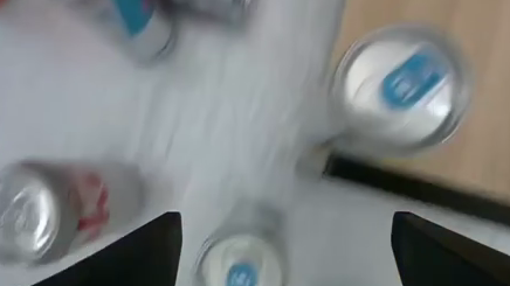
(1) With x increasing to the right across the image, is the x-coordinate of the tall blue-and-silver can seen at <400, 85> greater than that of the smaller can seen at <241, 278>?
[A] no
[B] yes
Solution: B
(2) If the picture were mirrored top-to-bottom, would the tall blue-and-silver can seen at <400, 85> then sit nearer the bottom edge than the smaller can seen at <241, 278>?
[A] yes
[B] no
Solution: A
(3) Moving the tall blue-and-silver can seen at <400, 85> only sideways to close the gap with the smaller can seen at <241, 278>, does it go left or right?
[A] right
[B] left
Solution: B
